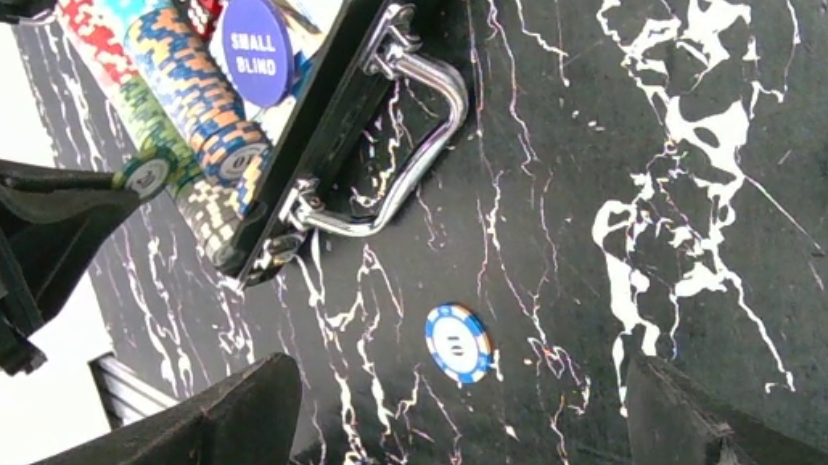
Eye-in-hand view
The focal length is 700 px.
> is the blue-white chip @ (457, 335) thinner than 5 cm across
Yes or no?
yes
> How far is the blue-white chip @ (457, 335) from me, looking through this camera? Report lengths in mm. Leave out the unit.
331
